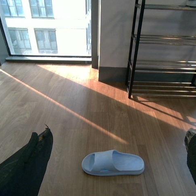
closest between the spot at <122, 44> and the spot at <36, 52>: the spot at <122, 44>
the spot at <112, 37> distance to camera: 108.5 centimetres
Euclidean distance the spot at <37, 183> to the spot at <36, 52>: 185.8 centimetres
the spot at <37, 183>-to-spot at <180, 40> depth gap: 93.6 centimetres
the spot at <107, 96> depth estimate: 104.8 centimetres
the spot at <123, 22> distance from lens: 102.8 centimetres
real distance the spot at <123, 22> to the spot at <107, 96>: 48.2 centimetres
